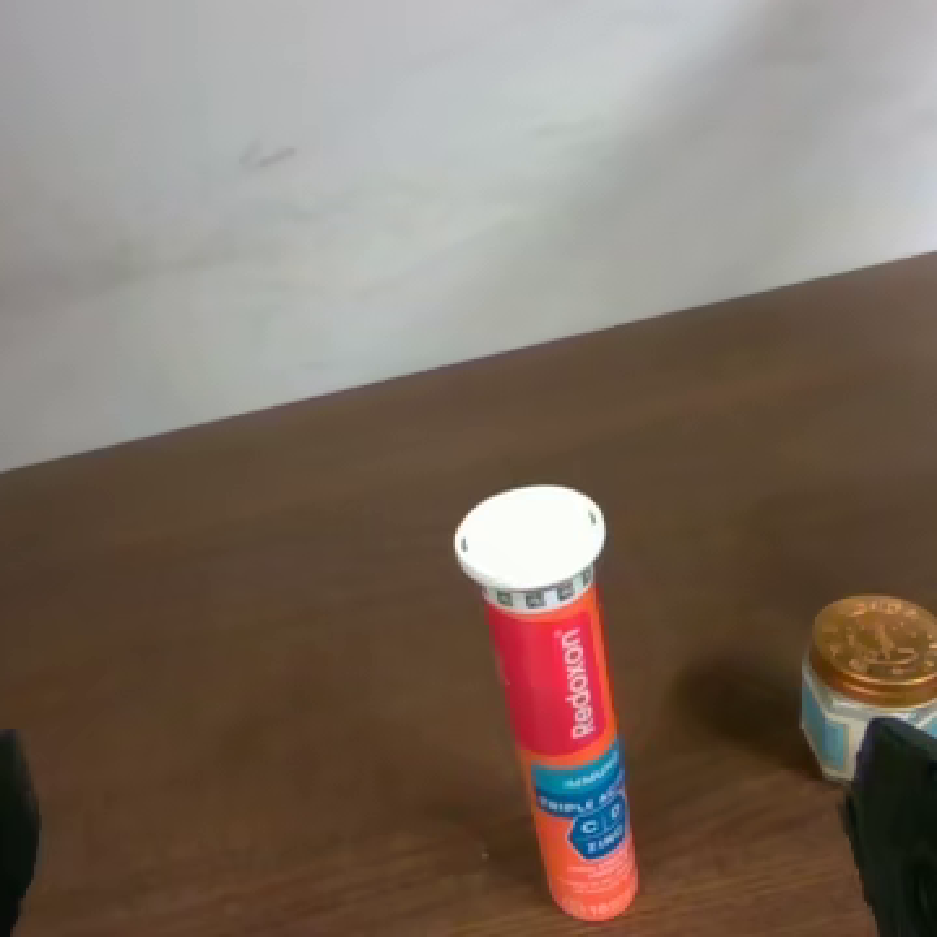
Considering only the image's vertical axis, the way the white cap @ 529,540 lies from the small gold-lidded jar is up.
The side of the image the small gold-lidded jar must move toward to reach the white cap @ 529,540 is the left.
